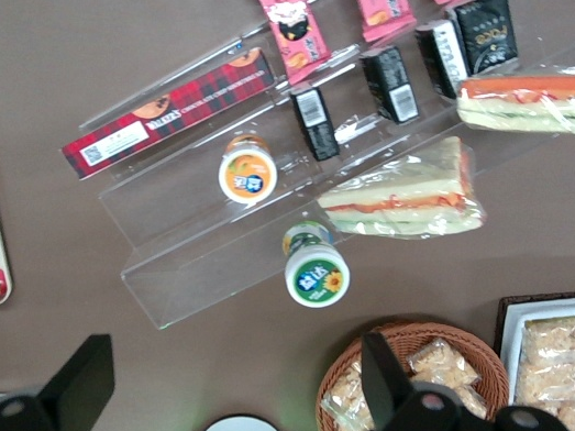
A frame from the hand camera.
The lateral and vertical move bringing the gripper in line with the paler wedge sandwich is 0.126 meters right and 0.022 meters up.
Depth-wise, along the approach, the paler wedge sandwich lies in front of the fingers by 0.208 meters.
